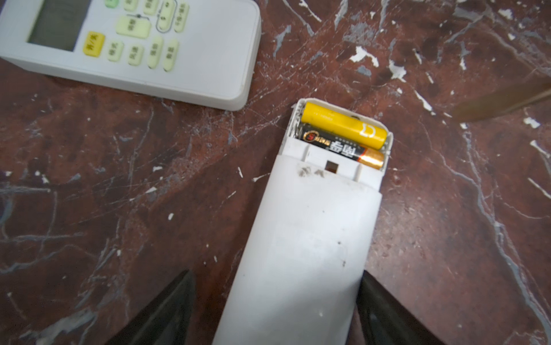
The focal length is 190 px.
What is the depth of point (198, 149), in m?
0.108
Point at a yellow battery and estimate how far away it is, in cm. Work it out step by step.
Pixel: (370, 135)
Edge pixels: (303, 111), (385, 141)
Size in pixels = sqrt((385 - 303)^2 + (141 - 111)^2) = 87 px
Real size ≈ 4.1 cm
Depth = focal length * real size / size in pixels = 190 * 4.1 / 87 = 9.0 cm
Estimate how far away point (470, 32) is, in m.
0.120
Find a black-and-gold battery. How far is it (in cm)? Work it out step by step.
Pixel: (368, 156)
Edge pixels: (299, 130), (383, 162)
Size in pixels = sqrt((383 - 299)^2 + (162 - 130)^2) = 90 px
Real size ≈ 4.3 cm
Depth = focal length * real size / size in pixels = 190 * 4.3 / 90 = 9.1 cm
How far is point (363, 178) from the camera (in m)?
0.091
